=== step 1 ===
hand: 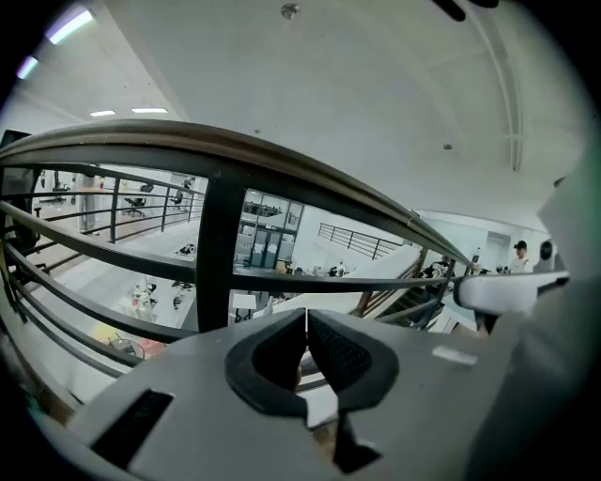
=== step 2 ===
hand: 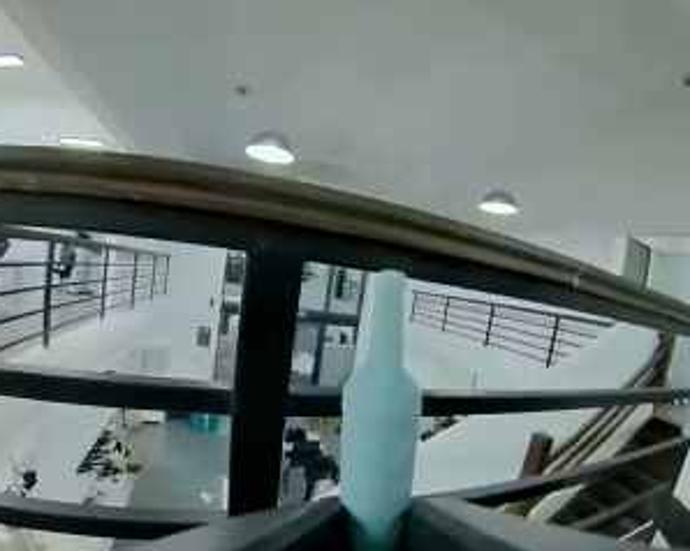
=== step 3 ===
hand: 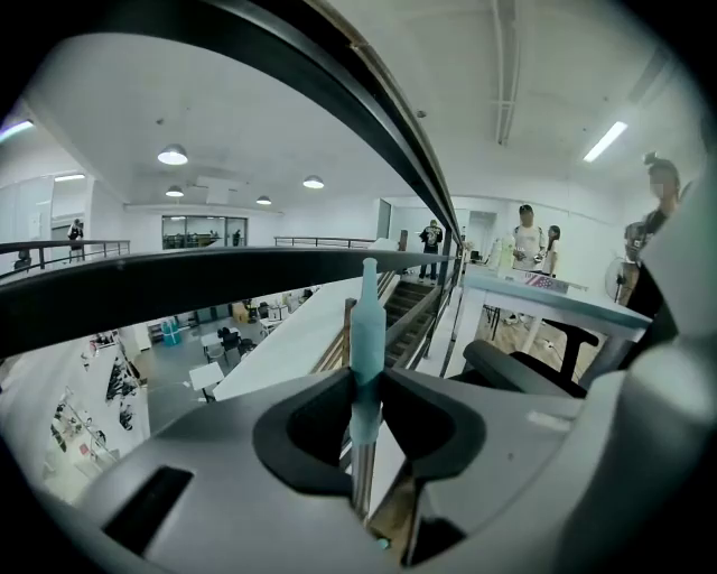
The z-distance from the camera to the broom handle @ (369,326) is 102 mm.
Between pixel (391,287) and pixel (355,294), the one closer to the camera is pixel (355,294).
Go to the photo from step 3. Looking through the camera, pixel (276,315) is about 5478 mm away.
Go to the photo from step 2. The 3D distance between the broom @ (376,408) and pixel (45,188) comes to 361 mm.
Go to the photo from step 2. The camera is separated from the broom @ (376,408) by 98 mm.
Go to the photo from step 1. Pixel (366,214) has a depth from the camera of 282 mm.
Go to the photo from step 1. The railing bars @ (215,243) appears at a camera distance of 197 mm.
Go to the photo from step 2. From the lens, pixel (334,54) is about 3546 mm away.
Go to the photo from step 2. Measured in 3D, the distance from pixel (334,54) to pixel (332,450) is 6178 mm.
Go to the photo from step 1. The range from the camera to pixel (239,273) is 234 mm.
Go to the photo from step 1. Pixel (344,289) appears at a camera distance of 334 mm.
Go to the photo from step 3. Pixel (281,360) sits 1949 mm from the camera.
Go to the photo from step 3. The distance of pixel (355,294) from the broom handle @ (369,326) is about 2998 mm.
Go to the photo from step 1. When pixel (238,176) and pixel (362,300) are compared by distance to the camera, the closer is pixel (238,176).
